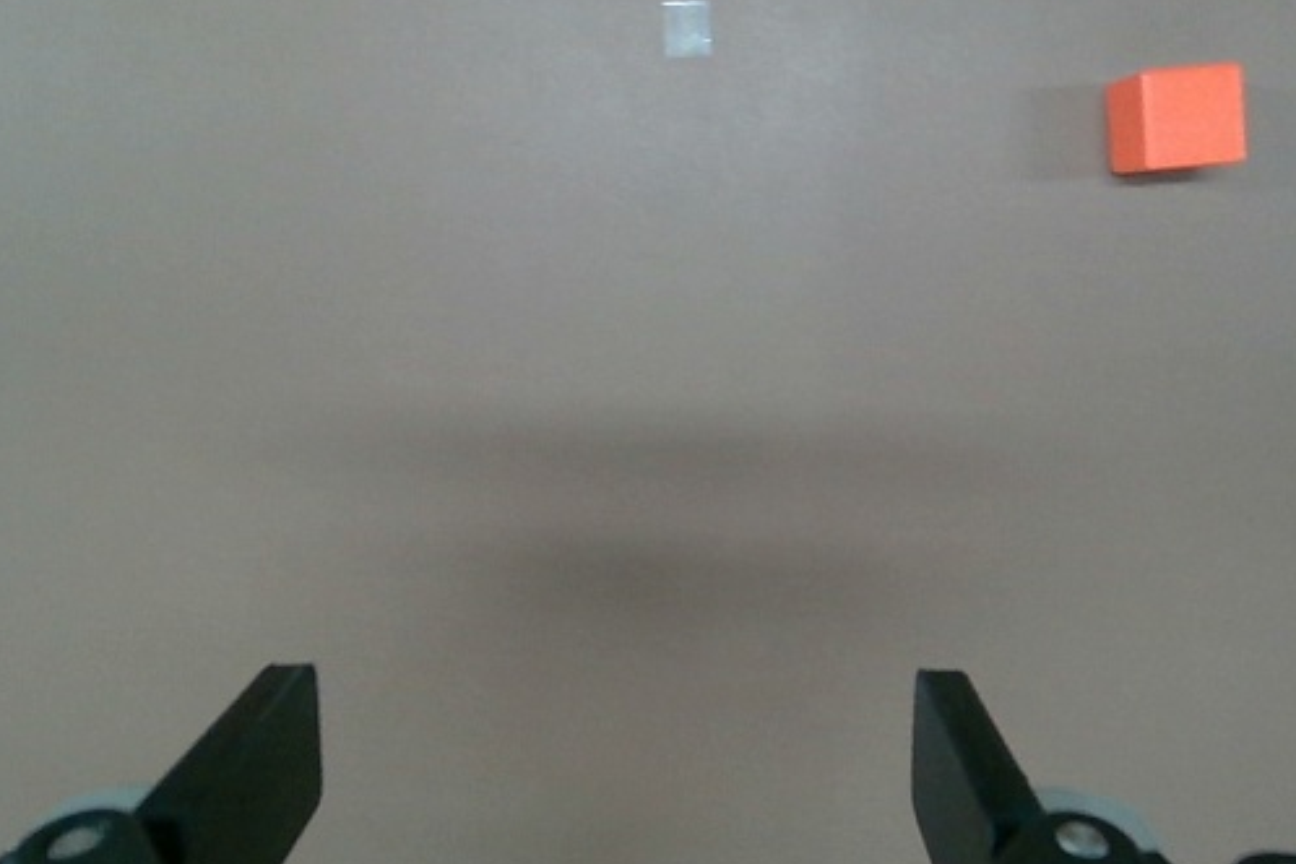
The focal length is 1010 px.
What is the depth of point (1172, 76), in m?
0.498
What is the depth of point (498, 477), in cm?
57.0
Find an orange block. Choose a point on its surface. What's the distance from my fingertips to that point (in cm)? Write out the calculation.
Where the fingertips would meet: pixel (621, 689), depth ≈ 16.4 cm
Orange block: pixel (1177, 115), depth ≈ 50.0 cm
Ahead = object depth - fingertip depth = 50.0 - 16.4 = 33.6 cm
Right of the fingertips ≈ 25.6 cm
Down from the fingertips ≈ -15.8 cm
Total distance = √(ahead² + right² + down²) = √(33.6² + 25.6² + (-15.8)²) = 45.1 cm
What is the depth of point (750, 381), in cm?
56.2
